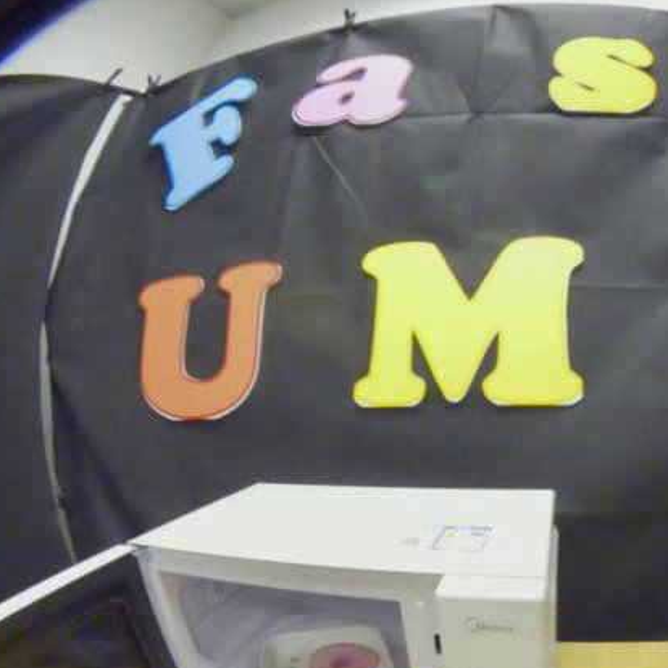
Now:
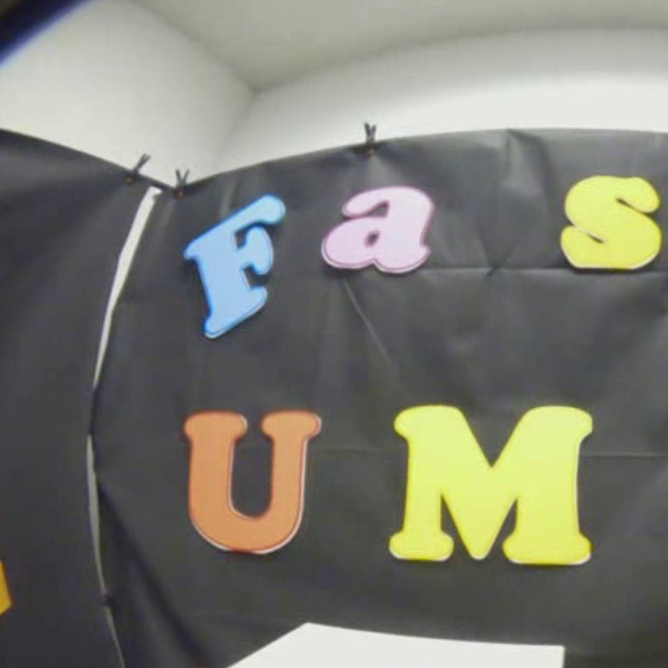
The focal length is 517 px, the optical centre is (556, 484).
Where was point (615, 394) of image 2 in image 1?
[609, 226]
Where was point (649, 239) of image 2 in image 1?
[643, 89]
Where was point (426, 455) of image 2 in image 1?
[397, 292]
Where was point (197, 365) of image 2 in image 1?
[155, 238]
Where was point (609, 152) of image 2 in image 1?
[600, 22]
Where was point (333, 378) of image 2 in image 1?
[297, 227]
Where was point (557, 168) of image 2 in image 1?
[545, 33]
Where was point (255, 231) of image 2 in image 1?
[224, 109]
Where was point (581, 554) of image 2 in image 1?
[572, 393]
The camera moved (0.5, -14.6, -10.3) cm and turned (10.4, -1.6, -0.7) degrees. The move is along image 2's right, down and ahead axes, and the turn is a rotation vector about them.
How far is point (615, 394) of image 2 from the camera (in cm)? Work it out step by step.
Same point in image 1: (609, 226)
Lens distortion: too large to triangulate
Estimated depth: about 89.8 cm
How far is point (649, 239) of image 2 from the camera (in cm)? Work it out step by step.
Same point in image 1: (643, 89)
Lens distortion: too large to triangulate
Estimated depth: about 90.5 cm
